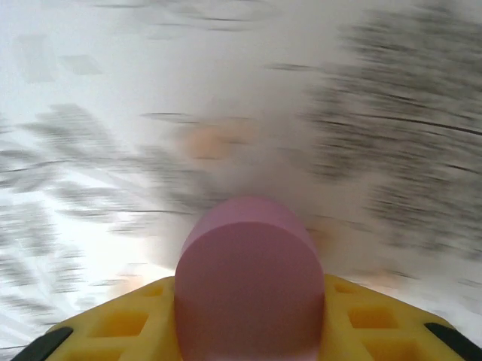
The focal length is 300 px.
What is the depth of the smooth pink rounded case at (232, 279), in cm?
7.7
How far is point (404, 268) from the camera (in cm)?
10.1
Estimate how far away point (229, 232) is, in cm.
7.2
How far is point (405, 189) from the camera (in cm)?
9.3
